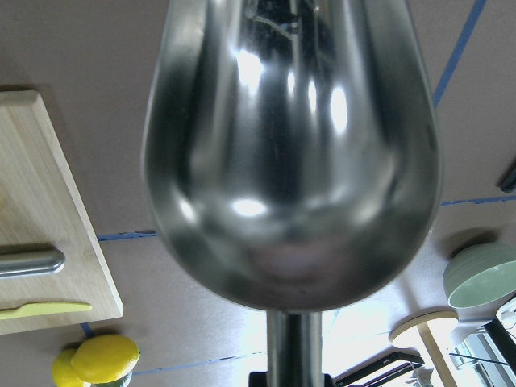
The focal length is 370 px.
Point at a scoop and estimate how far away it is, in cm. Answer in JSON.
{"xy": [293, 159], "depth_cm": 10.3}
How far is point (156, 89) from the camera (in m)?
0.121
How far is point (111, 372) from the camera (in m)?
0.518
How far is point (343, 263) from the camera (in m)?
0.104
